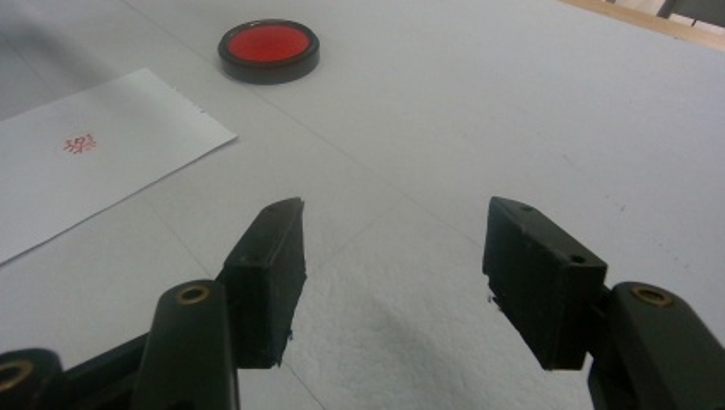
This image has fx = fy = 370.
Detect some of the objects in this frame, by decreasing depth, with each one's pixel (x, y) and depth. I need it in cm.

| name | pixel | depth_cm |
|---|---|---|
| red round button | [255, 52] | 24.7 |
| white paper sheet | [65, 161] | 19.1 |

